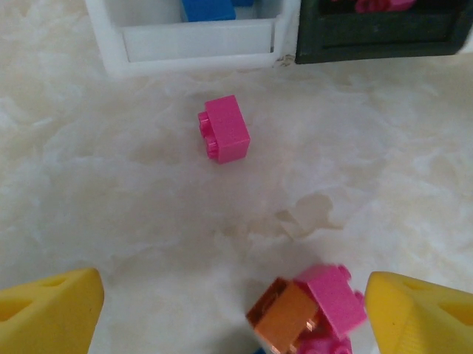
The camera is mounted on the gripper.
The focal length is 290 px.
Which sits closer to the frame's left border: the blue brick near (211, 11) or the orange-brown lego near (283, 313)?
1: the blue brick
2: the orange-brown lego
1
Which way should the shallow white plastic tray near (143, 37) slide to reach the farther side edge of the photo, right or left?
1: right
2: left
1
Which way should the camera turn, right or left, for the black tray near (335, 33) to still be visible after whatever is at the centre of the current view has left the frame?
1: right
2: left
1
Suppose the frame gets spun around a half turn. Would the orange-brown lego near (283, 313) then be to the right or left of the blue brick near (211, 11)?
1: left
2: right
1
